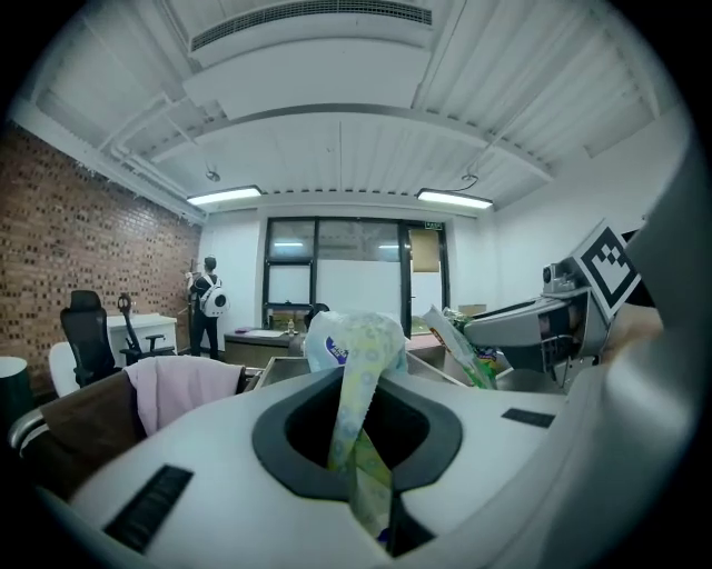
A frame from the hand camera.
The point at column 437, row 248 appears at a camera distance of 3.325 meters.
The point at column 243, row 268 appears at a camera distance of 2.574 meters.
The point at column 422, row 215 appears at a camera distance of 3.126 meters.
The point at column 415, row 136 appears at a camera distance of 1.522 meters.
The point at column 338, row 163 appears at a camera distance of 2.054 meters.
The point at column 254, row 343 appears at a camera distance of 1.560 meters.
